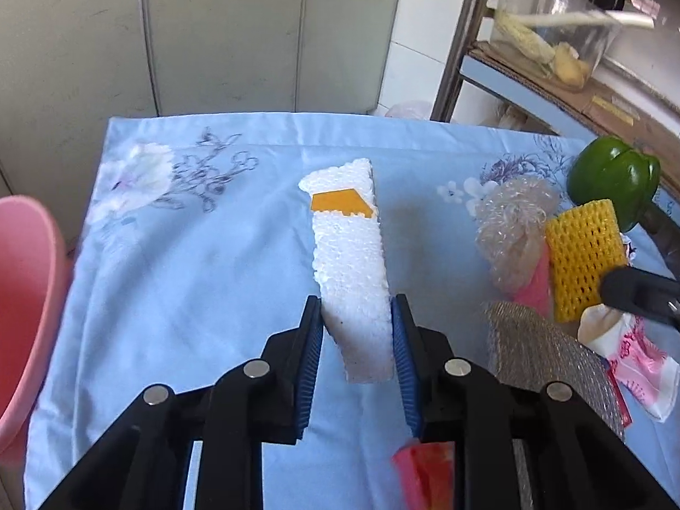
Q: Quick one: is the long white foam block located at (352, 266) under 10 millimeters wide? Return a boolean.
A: False
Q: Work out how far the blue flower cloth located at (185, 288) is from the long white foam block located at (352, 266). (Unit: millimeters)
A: The distance of the blue flower cloth located at (185, 288) from the long white foam block located at (352, 266) is about 107 millimeters.
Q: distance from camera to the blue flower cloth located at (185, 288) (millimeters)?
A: Seen from the camera, the blue flower cloth located at (185, 288) lies at a depth of 172 millimeters.
